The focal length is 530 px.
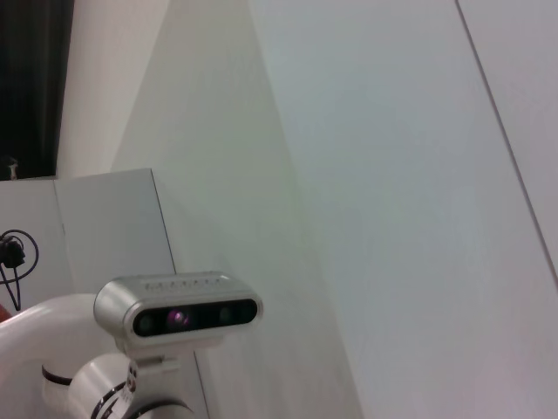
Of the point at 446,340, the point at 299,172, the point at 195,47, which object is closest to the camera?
the point at 446,340

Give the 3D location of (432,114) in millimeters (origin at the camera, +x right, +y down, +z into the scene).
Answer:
(163, -107, 589)

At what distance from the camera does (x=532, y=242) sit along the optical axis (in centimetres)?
50.3

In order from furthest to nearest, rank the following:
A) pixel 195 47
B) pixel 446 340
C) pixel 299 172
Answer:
pixel 195 47 > pixel 299 172 > pixel 446 340

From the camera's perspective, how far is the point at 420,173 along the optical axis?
61.8 cm

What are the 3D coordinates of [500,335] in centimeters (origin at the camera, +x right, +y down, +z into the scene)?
(22.6, 13.1, 56.1)

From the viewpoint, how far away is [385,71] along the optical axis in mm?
646

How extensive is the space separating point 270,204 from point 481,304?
0.469 meters

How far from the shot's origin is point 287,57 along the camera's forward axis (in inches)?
33.25

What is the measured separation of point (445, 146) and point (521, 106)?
3.91 inches

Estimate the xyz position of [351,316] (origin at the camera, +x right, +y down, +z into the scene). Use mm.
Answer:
(99, 156, 783)

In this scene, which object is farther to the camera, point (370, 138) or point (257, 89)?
point (257, 89)

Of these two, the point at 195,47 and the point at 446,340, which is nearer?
the point at 446,340

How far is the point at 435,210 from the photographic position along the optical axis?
23.88 inches

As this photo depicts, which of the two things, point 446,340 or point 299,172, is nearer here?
point 446,340

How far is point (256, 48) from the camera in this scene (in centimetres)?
93.7

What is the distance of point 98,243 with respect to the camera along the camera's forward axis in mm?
1400

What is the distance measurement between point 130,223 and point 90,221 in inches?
4.10

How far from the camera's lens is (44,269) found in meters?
1.313

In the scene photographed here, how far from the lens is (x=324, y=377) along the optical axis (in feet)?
2.831

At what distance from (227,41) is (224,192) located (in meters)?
0.314

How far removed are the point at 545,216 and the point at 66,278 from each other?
116.4 centimetres

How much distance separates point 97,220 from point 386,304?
94.8cm
